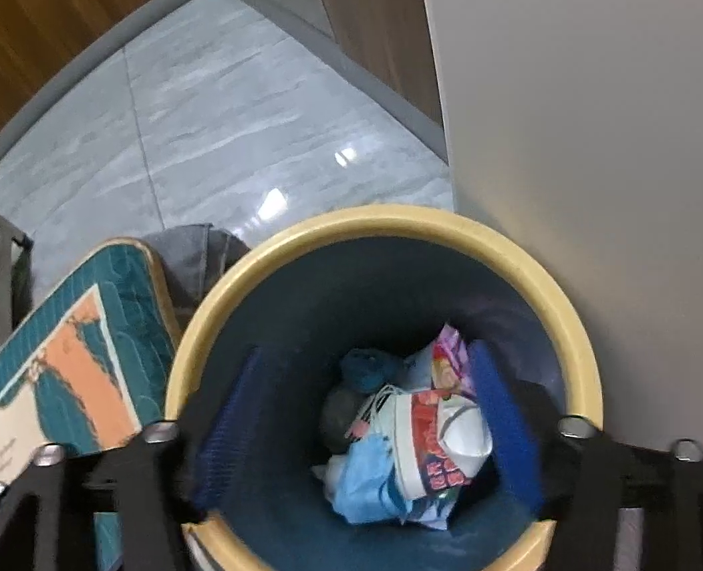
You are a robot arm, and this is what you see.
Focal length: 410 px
Could you figure out which of pixel (663, 135) and pixel (185, 112) is farther away?

Pixel (185, 112).

How much distance separates the camera from pixel (184, 97)? (Unit: cm)

Approximately 88.1cm.

Camera-to-pixel (475, 189) range? (Unit: cm)

About 24.8cm from the camera.

